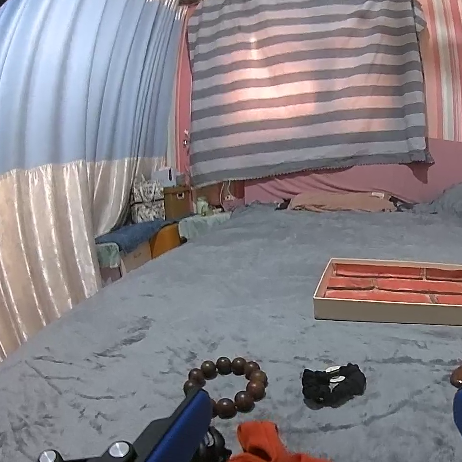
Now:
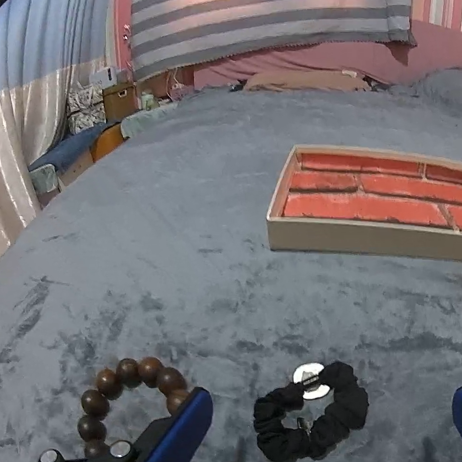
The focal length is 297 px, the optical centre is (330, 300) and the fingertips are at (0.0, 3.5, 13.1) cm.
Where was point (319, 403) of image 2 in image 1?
[338, 384]
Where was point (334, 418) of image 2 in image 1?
[345, 390]
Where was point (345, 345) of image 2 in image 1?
[356, 360]
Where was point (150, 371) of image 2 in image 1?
[240, 364]
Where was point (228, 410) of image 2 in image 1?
[286, 384]
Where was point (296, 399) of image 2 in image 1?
[326, 378]
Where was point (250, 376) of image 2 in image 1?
[300, 371]
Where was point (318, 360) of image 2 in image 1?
[340, 365]
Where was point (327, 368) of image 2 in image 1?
[344, 366]
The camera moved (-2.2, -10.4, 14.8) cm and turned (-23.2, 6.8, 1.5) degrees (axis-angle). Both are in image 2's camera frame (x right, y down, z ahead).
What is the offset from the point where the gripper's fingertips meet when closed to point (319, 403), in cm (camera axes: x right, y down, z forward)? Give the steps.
In image 1: (338, 384)
Lens distortion: small
Corrected for the turn = (338, 384) rotated by (23.2, -6.8, -1.5) degrees = (303, 262)
Shift in y = 262 - 403 = -141 px
Pixels from centre = 262 - 300 = -38 px
Depth = (focal length · move down - pixels from centre · move ahead) / shift = (297 · (-10.4) - (-38) · 14.8) / (-141) = (-3088.8 - (-562.4)) / (-141) = -2526.4 / (-141) = 17.9 cm
Right of the camera ≈ -0.7 cm
Down from the camera ≈ 6.5 cm
Offset = (right, down, depth) - fingertips = (-0.7, 6.5, 17.9) - (0.0, 3.5, 13.1) = (-0.7, 3.0, 4.8) cm
Would the fingertips close on that exact spot? no
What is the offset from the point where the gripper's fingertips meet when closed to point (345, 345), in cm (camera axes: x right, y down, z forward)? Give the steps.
In image 1: (356, 360)
Lens distortion: small
Corrected for the turn = (356, 360) rotated by (23.2, -6.8, -1.5) degrees = (320, 238)
Shift in y = 238 - 345 = -107 px
Pixels from centre = 238 - 300 = -62 px
Depth = (focal length · move down - pixels from centre · move ahead) / shift = (297 · (-10.4) - (-62) · 14.8) / (-107) = (-3088.8 - (-917.6)) / (-107) = -2171.2 / (-107) = 20.3 cm
Right of the camera = (x - centre x) · depth / focal length = (345 - 330) · 20.3 / 297 = 1.0 cm
Down from the camera = (y - centre y) · depth / focal length = (345 - 300) · 20.3 / 297 = 3.1 cm
Offset = (right, down, depth) - fingertips = (1.0, 3.1, 20.3) - (0.0, 3.5, 13.1) = (1.0, -0.4, 7.2) cm
Would the fingertips close on that exact spot? no
